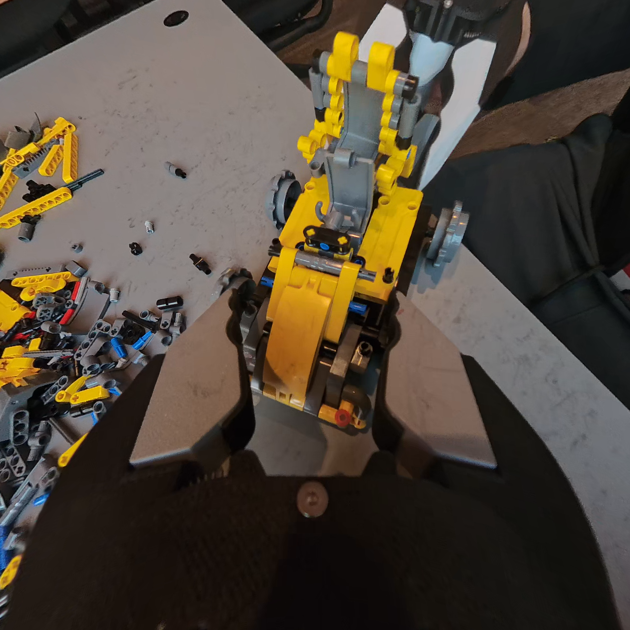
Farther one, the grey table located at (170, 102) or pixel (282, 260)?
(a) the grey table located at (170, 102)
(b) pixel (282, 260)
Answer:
a
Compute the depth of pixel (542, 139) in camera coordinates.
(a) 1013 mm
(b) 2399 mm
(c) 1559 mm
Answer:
a
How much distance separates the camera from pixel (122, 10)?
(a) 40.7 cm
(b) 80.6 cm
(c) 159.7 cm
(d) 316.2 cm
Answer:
a
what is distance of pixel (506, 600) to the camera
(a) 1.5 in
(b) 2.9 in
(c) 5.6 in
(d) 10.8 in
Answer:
a
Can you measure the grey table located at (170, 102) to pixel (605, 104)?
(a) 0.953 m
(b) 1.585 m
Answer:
b
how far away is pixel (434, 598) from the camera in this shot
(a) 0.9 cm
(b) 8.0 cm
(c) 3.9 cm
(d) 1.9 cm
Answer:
c
